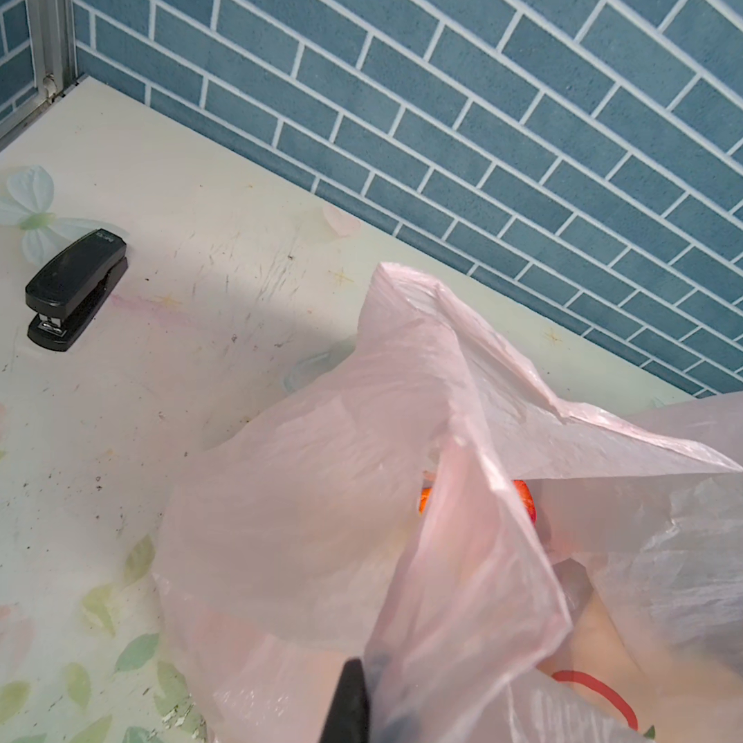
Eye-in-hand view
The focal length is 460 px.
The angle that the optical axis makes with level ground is 46°.
